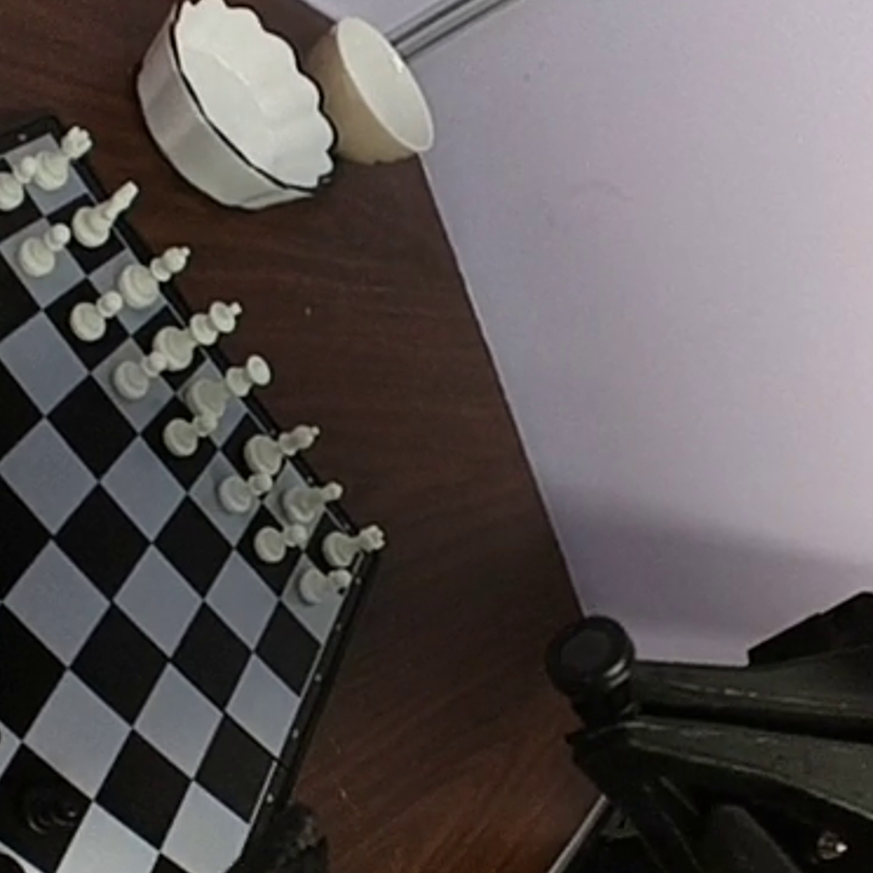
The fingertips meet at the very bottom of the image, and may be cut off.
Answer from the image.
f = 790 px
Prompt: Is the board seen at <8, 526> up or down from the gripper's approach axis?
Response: Down

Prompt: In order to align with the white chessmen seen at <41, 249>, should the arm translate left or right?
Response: Left

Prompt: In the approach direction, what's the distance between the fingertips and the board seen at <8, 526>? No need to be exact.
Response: Around 13 centimetres

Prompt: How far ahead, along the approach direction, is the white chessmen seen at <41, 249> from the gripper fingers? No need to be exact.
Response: Around 21 centimetres

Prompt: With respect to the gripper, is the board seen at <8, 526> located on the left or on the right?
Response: Left

